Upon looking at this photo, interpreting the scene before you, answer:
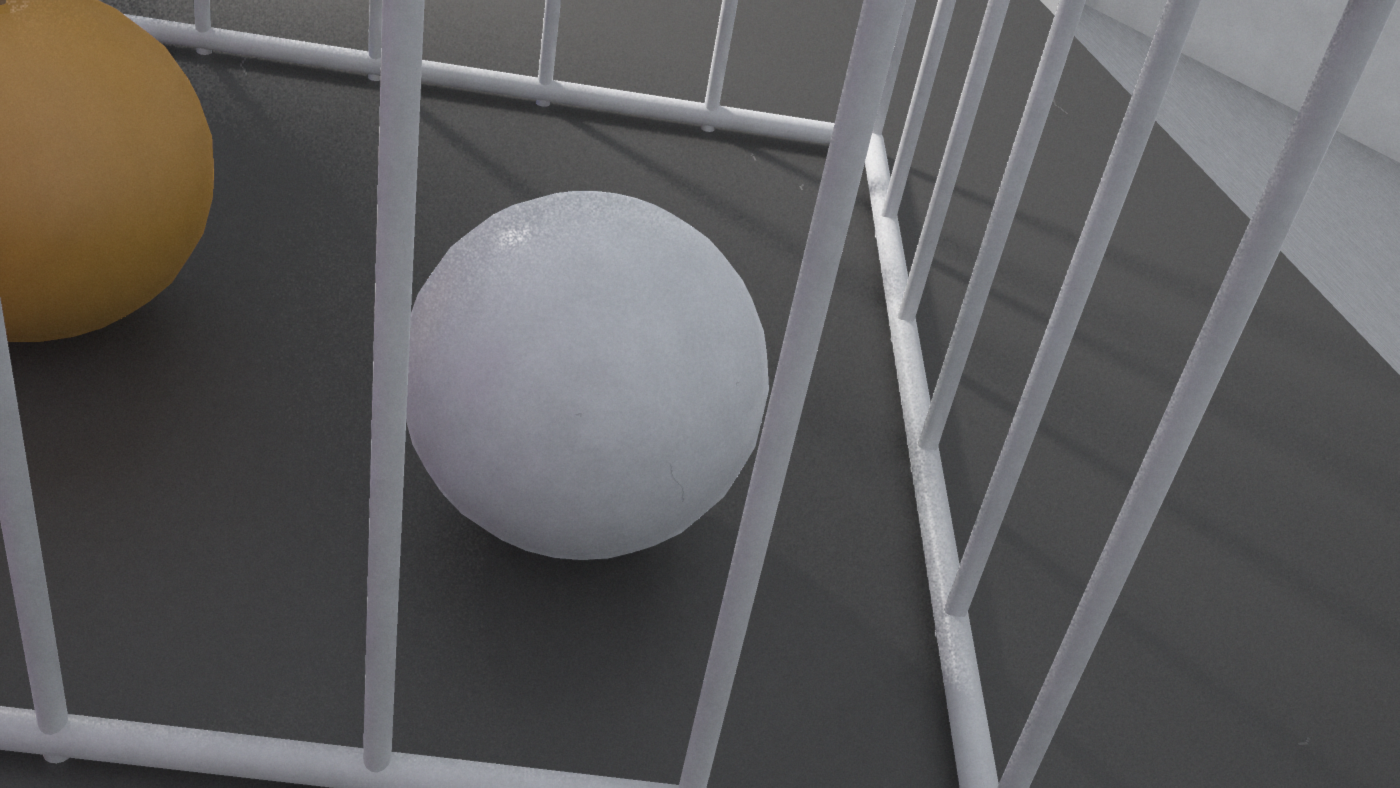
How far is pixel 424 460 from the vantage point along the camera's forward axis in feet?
0.788

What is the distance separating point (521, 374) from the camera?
22.0cm

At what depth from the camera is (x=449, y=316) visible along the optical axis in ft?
0.748

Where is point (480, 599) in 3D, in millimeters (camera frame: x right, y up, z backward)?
(-38, -36, -249)

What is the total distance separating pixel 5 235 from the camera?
9.75 inches

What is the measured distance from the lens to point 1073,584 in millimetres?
276

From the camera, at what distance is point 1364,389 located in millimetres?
350

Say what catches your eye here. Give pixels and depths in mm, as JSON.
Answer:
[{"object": "ball", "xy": [585, 375], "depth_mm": 220}]

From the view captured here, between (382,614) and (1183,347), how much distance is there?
0.758 feet

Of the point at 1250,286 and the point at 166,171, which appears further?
the point at 166,171

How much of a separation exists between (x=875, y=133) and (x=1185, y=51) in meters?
2.960

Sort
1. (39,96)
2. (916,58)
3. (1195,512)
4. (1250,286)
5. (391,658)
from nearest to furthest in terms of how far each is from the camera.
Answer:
(1250,286), (391,658), (39,96), (1195,512), (916,58)

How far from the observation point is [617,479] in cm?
22.5

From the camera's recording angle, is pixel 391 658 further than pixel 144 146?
No

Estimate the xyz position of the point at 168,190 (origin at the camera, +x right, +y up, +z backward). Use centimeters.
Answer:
(-9.8, 3.7, -26.5)

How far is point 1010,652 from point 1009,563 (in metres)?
0.024

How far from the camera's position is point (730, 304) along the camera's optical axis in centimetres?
23.5
